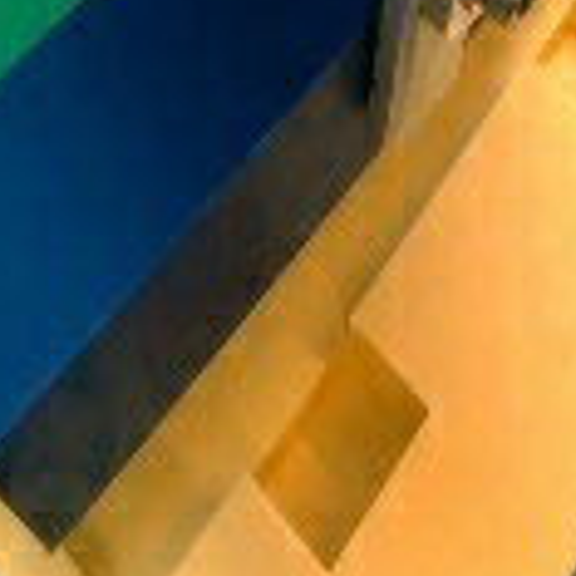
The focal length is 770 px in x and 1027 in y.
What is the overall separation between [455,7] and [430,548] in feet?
0.277

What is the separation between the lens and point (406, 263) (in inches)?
6.92

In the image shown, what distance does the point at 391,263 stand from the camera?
17.6cm

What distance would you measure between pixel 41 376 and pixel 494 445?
99 millimetres

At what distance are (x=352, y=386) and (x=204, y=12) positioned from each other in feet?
0.299

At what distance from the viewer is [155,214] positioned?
0.357 feet

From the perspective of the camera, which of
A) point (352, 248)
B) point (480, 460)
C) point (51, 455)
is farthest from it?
point (352, 248)

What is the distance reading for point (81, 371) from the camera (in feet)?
0.342

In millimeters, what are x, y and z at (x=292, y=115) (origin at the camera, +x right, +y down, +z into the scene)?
(1, -20, 116)

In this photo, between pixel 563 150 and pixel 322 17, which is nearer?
pixel 322 17

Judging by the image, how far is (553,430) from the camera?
0.164 metres

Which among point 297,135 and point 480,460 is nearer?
point 297,135

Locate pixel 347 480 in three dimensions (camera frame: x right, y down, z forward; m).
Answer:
(0.014, 0.034, 0.188)

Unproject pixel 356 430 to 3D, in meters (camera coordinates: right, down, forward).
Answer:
(0.016, 0.025, 0.190)

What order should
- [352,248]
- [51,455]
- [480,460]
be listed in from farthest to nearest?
[352,248], [480,460], [51,455]

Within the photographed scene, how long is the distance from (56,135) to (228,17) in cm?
3.1

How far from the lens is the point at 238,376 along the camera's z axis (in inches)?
7.11

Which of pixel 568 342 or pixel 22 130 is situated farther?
pixel 568 342

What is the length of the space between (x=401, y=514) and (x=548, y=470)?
31 mm

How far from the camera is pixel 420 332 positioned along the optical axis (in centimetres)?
17.1

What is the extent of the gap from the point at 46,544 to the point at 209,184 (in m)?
0.052

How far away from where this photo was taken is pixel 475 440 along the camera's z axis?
0.164 metres

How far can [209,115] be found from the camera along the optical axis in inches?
4.51
